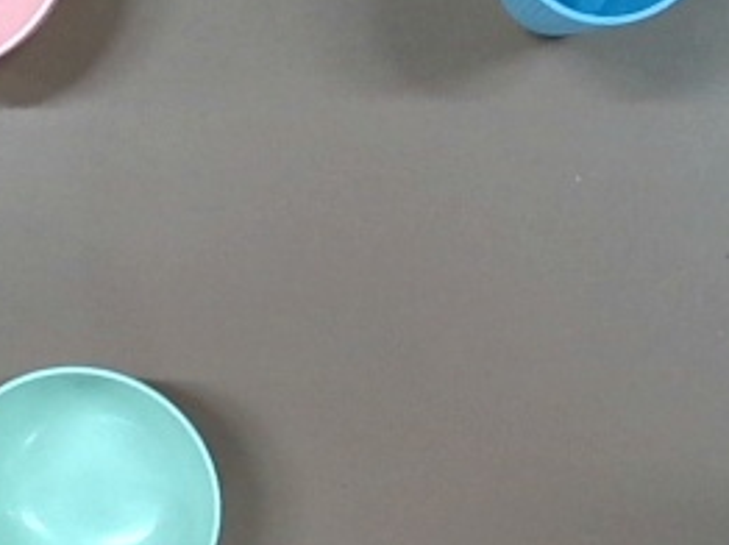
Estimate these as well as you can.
> Estimate how far the spot at (240,45) lies from the spot at (674,476) in the physical scene. I need it in mm. Leave out the unit.
308
> i need the depth for the spot at (674,476)
I need it in mm. Leave out the unit.
557
> For this image, determine the depth of the spot at (388,26). I need it in mm. Leave out the unit.
544
